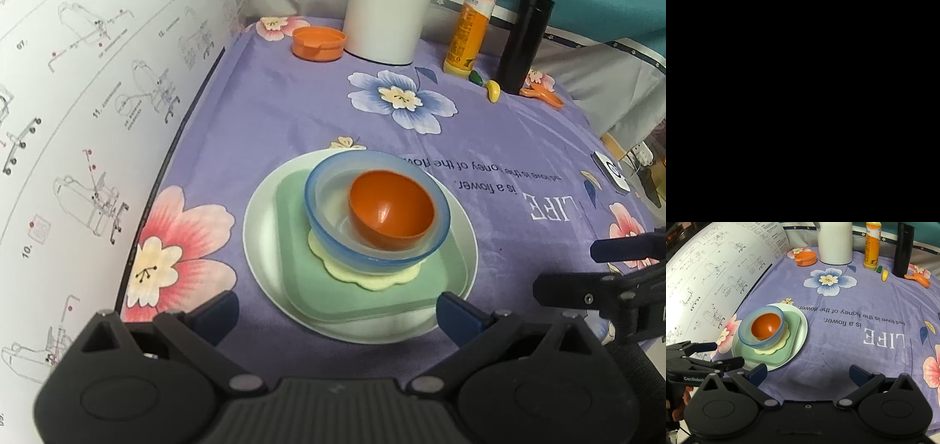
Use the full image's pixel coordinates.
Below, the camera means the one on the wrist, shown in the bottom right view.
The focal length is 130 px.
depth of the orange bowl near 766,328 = 27.1 centimetres.
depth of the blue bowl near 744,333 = 24.5 centimetres.
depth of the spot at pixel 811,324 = 29.4 centimetres.
